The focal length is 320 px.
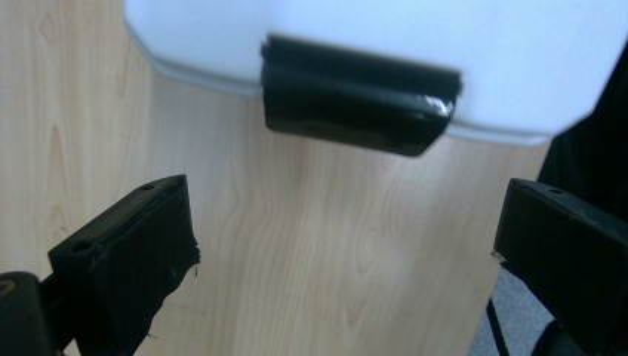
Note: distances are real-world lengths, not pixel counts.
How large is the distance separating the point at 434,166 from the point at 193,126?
0.204m

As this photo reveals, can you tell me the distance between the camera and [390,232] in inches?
11.25

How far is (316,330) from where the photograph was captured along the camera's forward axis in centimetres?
31.5

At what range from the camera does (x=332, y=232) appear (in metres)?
0.287

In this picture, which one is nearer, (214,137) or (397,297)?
(214,137)

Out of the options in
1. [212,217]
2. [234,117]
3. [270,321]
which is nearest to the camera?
[234,117]

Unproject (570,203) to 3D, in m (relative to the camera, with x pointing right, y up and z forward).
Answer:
(0.060, -0.006, 0.074)

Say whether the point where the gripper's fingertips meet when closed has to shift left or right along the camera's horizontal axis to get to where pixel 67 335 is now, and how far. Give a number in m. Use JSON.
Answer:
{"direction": "left", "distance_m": 0.056}

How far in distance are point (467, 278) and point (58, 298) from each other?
0.313 m

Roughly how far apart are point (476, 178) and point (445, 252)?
7.2 cm

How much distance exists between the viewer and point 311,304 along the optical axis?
12.11 inches

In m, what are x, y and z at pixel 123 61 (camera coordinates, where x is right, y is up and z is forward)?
(-0.150, 0.092, 0.253)

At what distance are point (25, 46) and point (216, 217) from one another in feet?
0.650

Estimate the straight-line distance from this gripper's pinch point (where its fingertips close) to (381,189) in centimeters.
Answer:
17.0

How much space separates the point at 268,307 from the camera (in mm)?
310

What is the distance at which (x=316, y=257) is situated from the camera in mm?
294

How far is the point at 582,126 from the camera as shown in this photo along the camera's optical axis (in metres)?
0.288

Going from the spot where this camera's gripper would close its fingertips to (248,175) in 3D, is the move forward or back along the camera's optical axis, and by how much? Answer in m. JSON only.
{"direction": "forward", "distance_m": 0.163}

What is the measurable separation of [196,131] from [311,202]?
4.50 inches

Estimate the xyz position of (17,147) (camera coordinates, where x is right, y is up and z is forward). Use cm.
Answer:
(-25.5, 2.6, 27.4)

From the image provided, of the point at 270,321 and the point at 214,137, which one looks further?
the point at 270,321

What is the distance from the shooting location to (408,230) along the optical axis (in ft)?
0.935

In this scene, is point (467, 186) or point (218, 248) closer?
point (467, 186)

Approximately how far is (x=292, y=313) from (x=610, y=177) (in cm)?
31.6

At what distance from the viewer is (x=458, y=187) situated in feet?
0.896

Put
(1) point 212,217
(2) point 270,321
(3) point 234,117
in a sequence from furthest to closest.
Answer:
1. (2) point 270,321
2. (1) point 212,217
3. (3) point 234,117

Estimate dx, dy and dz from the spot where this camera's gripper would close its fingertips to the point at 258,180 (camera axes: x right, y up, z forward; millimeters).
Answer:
(-57, 4, 164)
